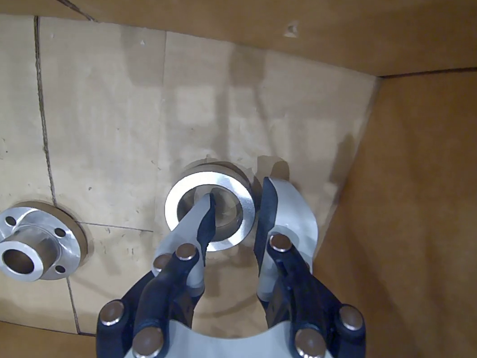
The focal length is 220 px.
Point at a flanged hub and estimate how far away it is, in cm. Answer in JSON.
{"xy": [38, 243], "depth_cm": 12.6}
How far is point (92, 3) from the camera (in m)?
0.077
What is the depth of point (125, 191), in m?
0.129
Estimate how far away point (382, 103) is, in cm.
11.1
